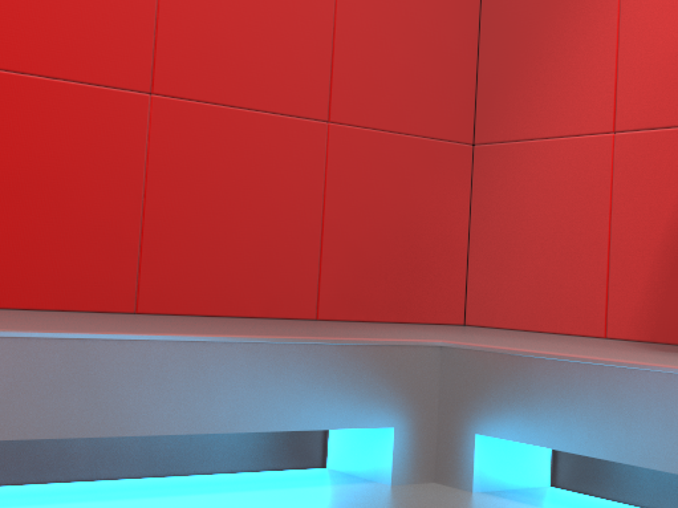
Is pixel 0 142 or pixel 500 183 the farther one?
pixel 500 183

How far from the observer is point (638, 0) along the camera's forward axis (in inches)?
111

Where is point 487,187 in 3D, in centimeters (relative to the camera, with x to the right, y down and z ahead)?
(40, -18, 320)

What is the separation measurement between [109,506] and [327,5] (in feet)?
5.24

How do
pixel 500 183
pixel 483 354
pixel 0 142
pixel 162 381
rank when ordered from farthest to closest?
pixel 500 183, pixel 0 142, pixel 483 354, pixel 162 381

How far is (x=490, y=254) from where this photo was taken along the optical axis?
318 centimetres

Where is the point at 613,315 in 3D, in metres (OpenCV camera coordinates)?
(0.66, 0.15, 2.83)

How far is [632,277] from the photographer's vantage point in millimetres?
2788

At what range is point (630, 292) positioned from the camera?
2.79m

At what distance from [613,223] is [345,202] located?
0.67 meters

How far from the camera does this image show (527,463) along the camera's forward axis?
2.13 m

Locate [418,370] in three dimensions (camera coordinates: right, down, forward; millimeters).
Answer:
(141, 207, 2102)

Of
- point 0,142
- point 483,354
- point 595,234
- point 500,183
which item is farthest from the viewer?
point 500,183

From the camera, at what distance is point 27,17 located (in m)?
2.49

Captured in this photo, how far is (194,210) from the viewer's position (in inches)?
108

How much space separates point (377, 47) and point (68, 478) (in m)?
1.54

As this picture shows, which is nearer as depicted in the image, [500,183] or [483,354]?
[483,354]

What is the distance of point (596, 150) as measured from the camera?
9.51 ft

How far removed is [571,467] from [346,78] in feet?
4.14

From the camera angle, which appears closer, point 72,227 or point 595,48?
point 72,227

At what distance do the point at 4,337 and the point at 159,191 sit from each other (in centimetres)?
107

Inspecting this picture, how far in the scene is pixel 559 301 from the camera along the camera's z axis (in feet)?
9.74

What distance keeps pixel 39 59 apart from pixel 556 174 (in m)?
1.31
